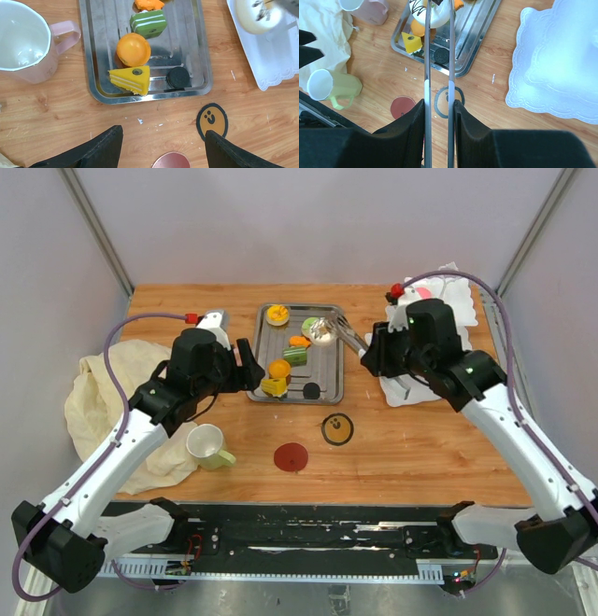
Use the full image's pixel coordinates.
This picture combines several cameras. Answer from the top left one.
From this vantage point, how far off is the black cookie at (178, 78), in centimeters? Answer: 39.2 cm
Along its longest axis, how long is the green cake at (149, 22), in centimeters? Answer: 6.9 cm
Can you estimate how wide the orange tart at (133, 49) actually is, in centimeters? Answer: 6.1 cm
